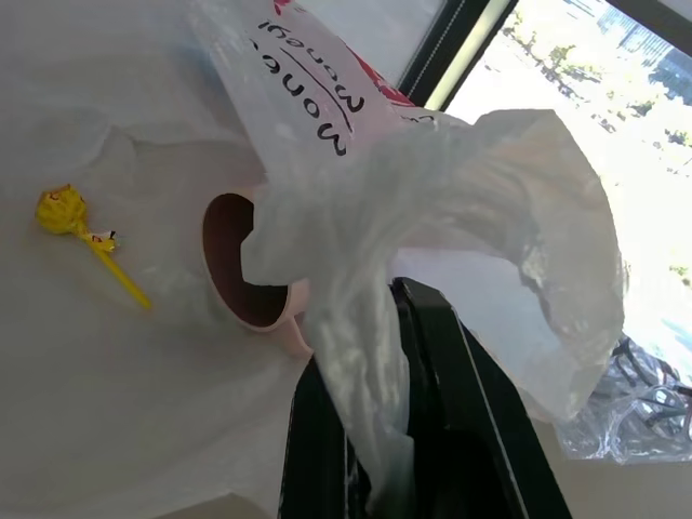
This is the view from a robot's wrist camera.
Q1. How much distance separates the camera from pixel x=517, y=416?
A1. 6.0 centimetres

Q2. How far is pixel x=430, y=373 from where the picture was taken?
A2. 6.4 centimetres

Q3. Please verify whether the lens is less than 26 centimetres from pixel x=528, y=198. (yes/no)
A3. yes

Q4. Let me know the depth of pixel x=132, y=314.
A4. 23.9 centimetres

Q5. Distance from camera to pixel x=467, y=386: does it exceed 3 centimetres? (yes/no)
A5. yes

